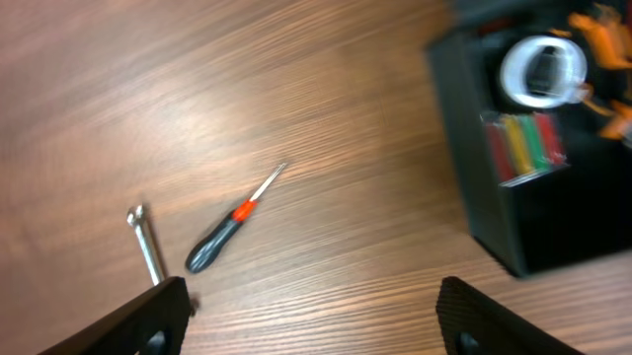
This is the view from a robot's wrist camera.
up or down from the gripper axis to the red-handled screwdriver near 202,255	down
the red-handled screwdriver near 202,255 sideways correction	109 millimeters to the left
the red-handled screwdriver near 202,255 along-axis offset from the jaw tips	172 millimeters
